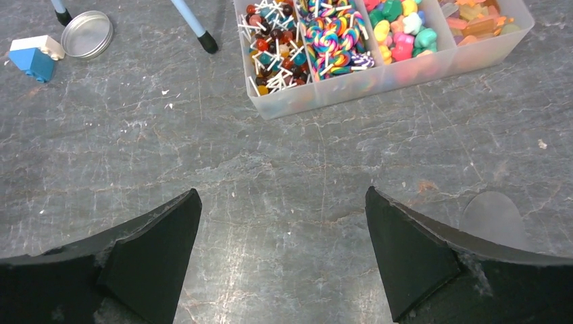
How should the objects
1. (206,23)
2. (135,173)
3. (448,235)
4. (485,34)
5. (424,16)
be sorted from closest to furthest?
(448,235) → (485,34) → (424,16) → (135,173) → (206,23)

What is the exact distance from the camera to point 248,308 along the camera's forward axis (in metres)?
0.30

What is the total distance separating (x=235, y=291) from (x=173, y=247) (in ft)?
0.73

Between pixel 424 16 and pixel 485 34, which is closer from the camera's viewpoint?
pixel 485 34

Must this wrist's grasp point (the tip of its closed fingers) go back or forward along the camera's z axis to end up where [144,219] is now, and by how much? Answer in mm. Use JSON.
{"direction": "back", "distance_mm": 48}

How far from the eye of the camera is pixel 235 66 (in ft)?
1.30

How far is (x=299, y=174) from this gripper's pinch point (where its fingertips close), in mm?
186

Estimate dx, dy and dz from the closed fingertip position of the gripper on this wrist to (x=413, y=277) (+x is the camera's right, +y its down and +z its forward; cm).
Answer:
(4.3, 2.0, -5.6)

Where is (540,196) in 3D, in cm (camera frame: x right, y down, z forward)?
(25.1, 3.3, 28.4)

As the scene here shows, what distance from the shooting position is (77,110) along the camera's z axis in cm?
42.5

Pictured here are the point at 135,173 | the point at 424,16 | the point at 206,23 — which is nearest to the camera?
the point at 424,16

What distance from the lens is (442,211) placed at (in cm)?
29.6

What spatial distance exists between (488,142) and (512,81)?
79 millimetres

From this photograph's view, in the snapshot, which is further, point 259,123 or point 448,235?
point 259,123

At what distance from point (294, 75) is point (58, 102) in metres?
0.36

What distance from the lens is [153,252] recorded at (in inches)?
3.80

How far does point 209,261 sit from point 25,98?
0.40m

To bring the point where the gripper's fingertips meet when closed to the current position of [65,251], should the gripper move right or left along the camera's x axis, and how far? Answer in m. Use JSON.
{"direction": "left", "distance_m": 0.054}

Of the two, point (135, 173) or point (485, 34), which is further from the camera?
point (135, 173)

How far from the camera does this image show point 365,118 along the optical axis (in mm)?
340

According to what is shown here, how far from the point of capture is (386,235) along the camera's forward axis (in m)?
0.12

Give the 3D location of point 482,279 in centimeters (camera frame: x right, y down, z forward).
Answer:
(4.2, 2.5, 6.2)

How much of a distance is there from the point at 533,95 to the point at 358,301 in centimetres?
28.8

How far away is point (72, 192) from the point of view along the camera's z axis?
38.5cm

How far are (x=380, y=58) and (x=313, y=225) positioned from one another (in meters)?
0.19

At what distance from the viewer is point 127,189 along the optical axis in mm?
371

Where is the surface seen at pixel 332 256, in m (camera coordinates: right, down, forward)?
(0.050, 0.097, 0.303)
